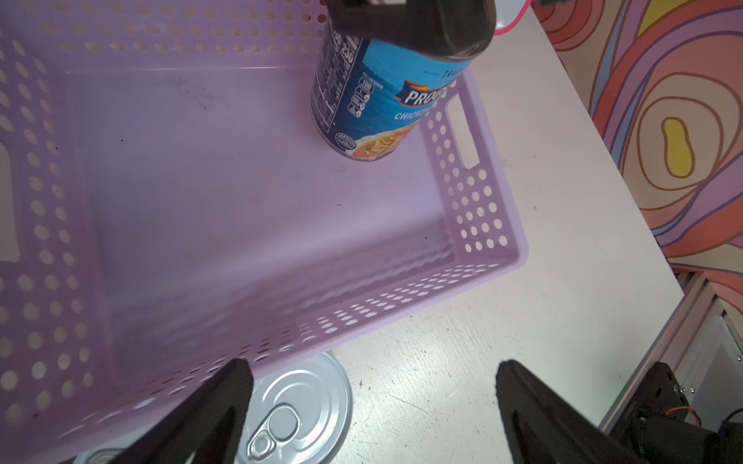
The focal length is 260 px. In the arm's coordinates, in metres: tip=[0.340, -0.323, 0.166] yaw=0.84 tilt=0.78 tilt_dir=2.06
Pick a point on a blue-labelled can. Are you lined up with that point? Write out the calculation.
Blue-labelled can: at (374, 104)
Where the gripper would land if lowered vertically: (336, 345)
Error right in the image ≈ 0.012 m
Error up in the image ≈ 0.134 m
Image right, in the arm's axes = (cos(yaw), sin(yaw)) = (cos(0.84), sin(0.84)) = (0.667, 0.745)
Image up, in the arm's axes = (-sin(yaw), cos(yaw)) = (-0.745, 0.667)
Move = error right × image right + error up × image up = 0.012 × (0.667, 0.745) + 0.134 × (-0.745, 0.667) = (-0.092, 0.098) m
Goal = tip + move = (0.340, -0.323) + (-0.092, 0.098) = (0.248, -0.225) m
Length of the move = √((-0.092)² + 0.098²) = 0.134 m
Lined up (within 0.02 m)? 0.134 ≥ 0.02, so no
